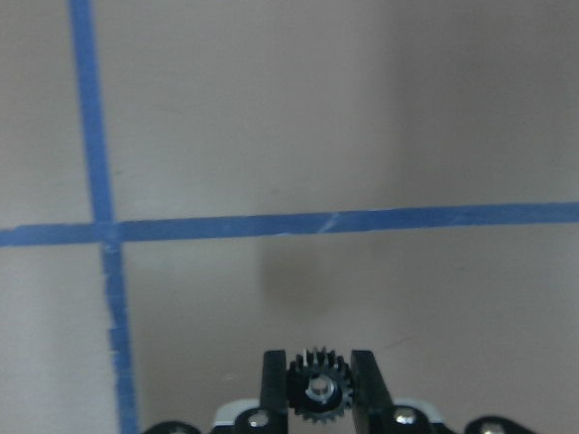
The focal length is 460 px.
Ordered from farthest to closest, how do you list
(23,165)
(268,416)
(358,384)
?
(23,165)
(358,384)
(268,416)

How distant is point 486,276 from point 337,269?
7.2 cm

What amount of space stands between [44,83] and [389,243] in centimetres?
17.1

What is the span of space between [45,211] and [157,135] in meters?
0.062

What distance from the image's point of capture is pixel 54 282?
21.1cm

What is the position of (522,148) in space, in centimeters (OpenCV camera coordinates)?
(10.8, -3.2, 21.4)

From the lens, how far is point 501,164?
0.215 metres

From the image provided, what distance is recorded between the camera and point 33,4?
0.194 metres

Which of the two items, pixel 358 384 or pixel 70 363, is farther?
pixel 70 363

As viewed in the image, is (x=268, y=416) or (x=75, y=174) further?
(x=75, y=174)

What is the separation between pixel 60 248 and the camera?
0.686 ft

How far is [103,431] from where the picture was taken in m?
0.223

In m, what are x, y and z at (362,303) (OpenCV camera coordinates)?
(0.035, 0.041, 0.221)

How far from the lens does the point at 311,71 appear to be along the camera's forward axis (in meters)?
0.204

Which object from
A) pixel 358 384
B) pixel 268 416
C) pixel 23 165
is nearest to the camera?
pixel 268 416

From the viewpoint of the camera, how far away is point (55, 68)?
19.8 centimetres

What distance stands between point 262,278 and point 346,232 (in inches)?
1.78

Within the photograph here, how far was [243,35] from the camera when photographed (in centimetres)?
20.1

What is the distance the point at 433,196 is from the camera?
21.5 cm

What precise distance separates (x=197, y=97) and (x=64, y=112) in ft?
0.193

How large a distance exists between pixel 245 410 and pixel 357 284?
0.112 m

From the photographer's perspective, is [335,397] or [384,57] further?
[384,57]

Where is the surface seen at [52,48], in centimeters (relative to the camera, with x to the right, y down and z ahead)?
(-10.3, -7.3, 19.7)
